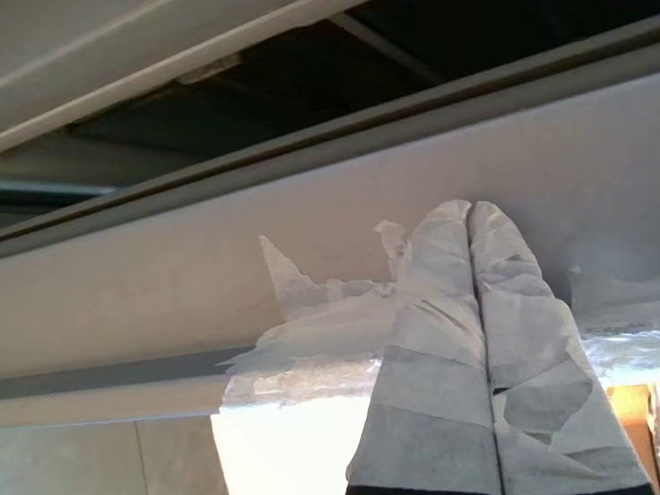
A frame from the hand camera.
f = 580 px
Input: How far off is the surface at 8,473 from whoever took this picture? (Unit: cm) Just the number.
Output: 107.5
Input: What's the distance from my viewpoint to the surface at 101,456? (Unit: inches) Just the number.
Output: 47.6
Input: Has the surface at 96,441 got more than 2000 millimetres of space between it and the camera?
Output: No.
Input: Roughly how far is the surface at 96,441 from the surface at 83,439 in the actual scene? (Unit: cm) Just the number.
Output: 2.5
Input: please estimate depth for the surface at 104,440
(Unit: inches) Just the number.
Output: 47.9
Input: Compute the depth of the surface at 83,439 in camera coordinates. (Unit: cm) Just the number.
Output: 119.1
